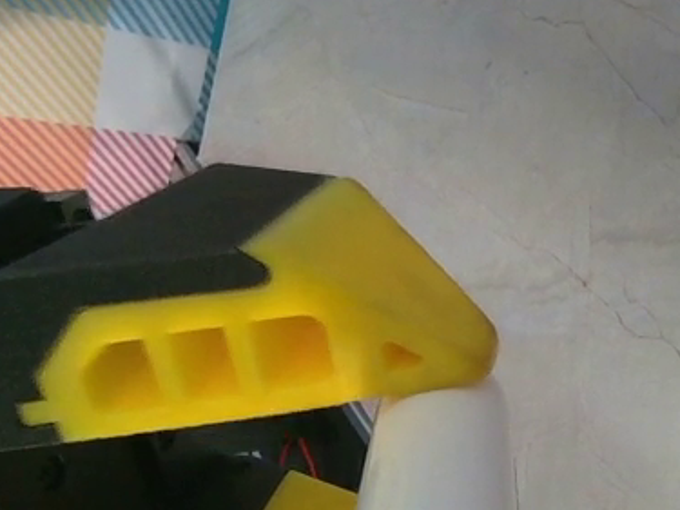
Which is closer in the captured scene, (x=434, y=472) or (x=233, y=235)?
(x=434, y=472)

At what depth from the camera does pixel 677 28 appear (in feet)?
0.800

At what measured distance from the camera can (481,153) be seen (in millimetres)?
330

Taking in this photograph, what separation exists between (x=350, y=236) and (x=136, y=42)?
581 millimetres

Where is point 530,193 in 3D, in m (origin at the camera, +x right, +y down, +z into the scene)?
(0.082, -0.026, 0.302)

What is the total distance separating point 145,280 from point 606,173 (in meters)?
0.215

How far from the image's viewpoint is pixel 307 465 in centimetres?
43.7

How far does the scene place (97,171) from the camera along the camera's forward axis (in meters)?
0.678

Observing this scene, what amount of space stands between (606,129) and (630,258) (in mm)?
51

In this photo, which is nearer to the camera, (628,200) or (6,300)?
(6,300)

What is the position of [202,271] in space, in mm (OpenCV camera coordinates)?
(-18, 2, 98)

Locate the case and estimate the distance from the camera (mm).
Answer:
(430, 501), 80 mm

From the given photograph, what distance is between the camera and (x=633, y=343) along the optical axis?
0.828 feet

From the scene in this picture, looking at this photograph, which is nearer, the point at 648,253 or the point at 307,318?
the point at 307,318

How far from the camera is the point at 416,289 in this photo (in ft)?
0.359

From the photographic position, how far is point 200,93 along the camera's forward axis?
26.97 inches

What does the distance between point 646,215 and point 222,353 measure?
196 mm

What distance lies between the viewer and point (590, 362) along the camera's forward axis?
0.270m
